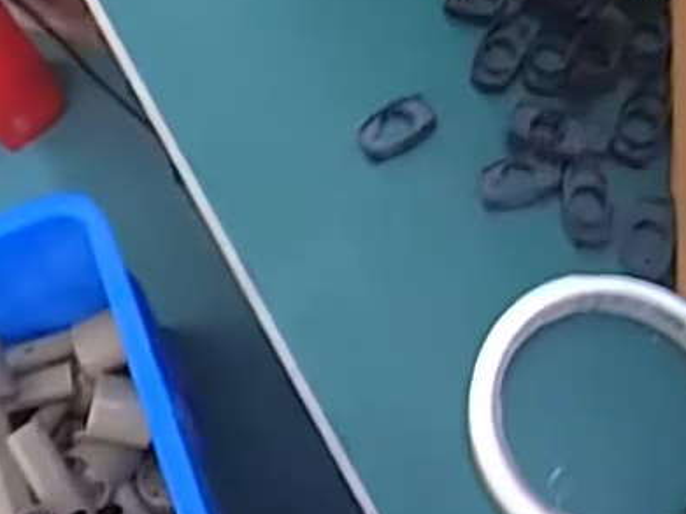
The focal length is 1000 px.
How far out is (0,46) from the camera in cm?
100.5

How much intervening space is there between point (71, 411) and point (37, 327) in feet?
0.28

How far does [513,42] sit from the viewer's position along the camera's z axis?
392 mm

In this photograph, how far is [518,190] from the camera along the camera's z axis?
381 mm

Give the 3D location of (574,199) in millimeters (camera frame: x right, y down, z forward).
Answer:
(89, -23, 375)

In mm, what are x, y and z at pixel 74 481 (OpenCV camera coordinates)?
(-226, 187, 905)

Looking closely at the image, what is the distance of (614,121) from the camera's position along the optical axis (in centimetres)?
38.1

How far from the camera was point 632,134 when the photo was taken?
37.6 cm

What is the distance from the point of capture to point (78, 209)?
773 millimetres

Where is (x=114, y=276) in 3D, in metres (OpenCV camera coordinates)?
(-0.168, 0.011, 0.770)

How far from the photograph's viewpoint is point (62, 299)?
96.7cm

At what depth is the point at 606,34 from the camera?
380 mm

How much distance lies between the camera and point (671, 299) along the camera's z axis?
0.34 metres
